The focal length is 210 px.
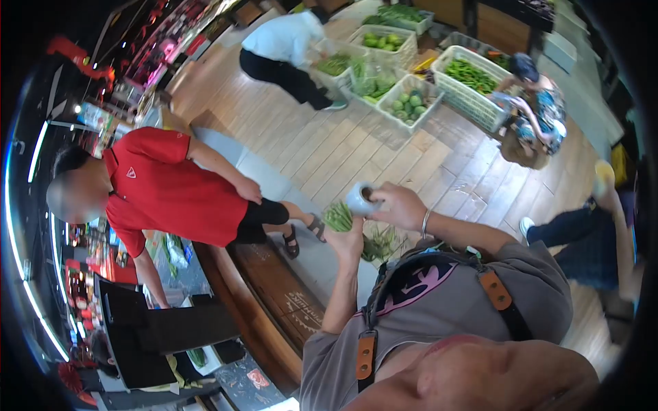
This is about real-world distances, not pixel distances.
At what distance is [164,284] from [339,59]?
2548 mm

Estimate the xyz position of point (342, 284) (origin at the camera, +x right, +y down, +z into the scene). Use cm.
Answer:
(2.2, 14.2, 38.5)

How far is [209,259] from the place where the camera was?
115.3 cm

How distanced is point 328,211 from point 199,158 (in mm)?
542

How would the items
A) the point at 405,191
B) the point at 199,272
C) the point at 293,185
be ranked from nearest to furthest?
1. the point at 405,191
2. the point at 199,272
3. the point at 293,185

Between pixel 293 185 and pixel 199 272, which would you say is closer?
pixel 199 272

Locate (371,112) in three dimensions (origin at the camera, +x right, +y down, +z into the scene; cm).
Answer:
(35.8, -85.4, 170.4)

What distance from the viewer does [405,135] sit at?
1.57 m

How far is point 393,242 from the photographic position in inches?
26.10

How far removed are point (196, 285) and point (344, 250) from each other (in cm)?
102.8

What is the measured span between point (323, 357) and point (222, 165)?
704mm

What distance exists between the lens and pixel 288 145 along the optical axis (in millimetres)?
2016

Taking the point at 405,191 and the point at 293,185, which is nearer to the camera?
the point at 405,191

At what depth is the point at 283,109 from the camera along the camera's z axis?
2174 mm

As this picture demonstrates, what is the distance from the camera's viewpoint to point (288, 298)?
4.080 feet

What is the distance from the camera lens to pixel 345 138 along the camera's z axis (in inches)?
68.70

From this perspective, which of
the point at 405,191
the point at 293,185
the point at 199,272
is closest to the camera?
the point at 405,191

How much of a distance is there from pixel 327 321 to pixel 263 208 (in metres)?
0.89

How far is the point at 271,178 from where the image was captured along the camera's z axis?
6.540 ft

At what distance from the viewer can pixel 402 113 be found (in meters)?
1.50

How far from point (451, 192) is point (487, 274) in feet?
4.39

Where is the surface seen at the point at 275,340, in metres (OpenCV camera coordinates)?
(-0.254, 0.606, 0.816)
